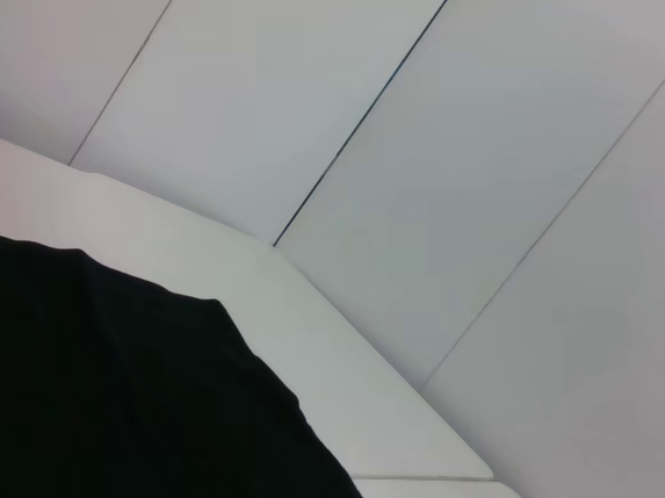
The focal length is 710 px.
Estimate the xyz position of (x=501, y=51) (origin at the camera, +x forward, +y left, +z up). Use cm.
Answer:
(112.4, -26.5, 30.9)

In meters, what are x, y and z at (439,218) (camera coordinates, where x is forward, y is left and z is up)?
(1.125, -0.169, 0.048)

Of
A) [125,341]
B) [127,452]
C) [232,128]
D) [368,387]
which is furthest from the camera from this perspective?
[232,128]

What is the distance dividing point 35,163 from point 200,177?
0.311m

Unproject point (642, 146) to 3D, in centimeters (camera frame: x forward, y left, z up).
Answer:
(97.7, -42.0, 13.8)

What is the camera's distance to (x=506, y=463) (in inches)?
38.89

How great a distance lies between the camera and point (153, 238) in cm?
90.6

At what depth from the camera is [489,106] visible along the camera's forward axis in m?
1.118

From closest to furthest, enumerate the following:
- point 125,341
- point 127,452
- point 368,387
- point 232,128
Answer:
1. point 127,452
2. point 125,341
3. point 368,387
4. point 232,128

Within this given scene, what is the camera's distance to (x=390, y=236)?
3.837 ft

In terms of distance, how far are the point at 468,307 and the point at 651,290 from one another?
0.252 m

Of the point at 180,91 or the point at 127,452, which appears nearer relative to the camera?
the point at 127,452

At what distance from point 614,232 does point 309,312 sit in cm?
44.4

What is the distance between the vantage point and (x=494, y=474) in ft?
3.251

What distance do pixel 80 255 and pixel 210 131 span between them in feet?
1.573

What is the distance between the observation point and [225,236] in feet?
3.743

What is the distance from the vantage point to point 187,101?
1.070 metres

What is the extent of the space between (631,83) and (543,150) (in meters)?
0.145

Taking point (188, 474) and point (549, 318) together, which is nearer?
point (188, 474)

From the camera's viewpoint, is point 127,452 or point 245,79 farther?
point 245,79

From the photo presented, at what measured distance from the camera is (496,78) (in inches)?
44.12

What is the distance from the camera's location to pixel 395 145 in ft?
3.934

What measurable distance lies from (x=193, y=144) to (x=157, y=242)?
0.255 metres
